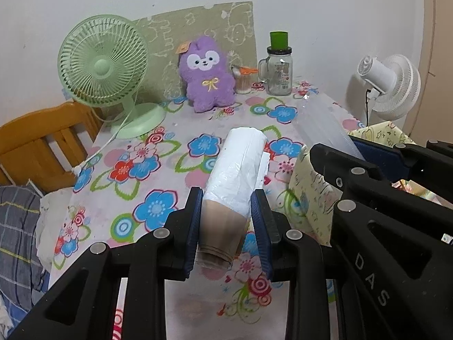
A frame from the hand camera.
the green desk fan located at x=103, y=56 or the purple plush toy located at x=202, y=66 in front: the green desk fan
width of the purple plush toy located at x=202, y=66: 12.6 centimetres
